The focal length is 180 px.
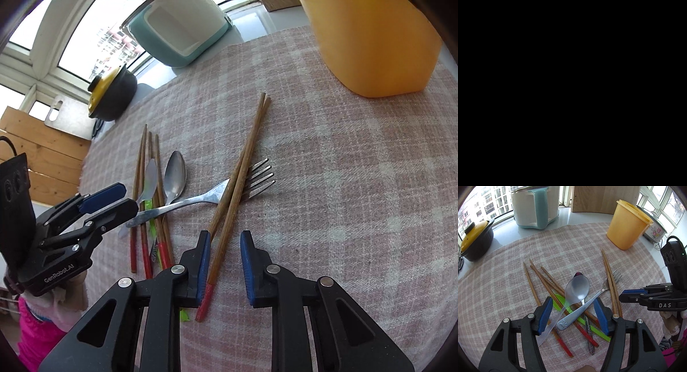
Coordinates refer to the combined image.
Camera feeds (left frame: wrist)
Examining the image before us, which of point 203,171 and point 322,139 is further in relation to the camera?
point 203,171

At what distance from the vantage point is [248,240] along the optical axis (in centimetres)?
10.8

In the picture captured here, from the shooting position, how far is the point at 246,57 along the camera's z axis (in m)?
0.18

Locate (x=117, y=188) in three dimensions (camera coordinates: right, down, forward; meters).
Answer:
(-0.123, -0.001, 0.173)

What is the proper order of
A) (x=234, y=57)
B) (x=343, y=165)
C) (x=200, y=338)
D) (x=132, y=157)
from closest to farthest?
(x=343, y=165) → (x=200, y=338) → (x=234, y=57) → (x=132, y=157)

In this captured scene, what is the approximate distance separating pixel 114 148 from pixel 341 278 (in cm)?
42.1

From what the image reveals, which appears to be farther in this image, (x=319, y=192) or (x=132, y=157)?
(x=132, y=157)

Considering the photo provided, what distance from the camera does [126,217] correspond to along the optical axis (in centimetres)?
13.6

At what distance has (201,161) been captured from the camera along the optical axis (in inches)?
6.87

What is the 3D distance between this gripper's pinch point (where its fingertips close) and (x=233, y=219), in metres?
0.02

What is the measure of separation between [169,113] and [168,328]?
9.88 inches

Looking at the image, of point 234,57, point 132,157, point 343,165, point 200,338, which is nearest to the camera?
point 343,165

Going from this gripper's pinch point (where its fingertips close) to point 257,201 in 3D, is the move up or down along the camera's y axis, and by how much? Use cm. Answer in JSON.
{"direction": "up", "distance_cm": 2.8}

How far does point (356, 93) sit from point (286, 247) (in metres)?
0.14

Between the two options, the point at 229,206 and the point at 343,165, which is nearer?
the point at 343,165

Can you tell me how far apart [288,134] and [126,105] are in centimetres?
41.3

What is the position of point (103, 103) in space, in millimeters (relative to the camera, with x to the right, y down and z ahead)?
(-289, -207, 306)

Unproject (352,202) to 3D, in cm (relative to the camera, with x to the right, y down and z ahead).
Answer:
(8.8, 0.8, 9.8)

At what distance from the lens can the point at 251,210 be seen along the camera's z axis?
0.449 ft

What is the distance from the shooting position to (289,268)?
11.1 centimetres

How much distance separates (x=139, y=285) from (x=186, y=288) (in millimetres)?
23

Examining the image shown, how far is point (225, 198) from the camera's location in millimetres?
145

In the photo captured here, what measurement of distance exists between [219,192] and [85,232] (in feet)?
0.39

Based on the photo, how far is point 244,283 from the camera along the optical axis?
125 mm

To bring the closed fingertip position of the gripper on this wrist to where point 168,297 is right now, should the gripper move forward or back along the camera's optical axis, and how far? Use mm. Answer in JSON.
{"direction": "back", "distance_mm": 70}

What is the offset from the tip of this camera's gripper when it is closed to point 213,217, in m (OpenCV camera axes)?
(-0.012, -0.014, 0.018)

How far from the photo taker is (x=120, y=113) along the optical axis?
36.5cm
